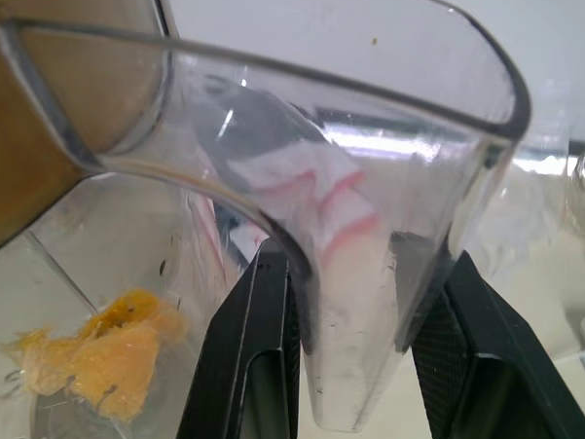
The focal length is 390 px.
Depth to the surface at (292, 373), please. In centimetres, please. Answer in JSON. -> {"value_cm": 6.5}
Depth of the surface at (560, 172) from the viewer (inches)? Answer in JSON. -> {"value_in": 15.9}
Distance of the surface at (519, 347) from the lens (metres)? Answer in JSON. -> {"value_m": 0.062}
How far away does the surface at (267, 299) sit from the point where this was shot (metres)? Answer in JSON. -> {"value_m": 0.068}
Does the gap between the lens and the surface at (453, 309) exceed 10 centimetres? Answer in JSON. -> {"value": false}
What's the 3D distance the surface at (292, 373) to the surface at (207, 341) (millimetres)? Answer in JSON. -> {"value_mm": 15}
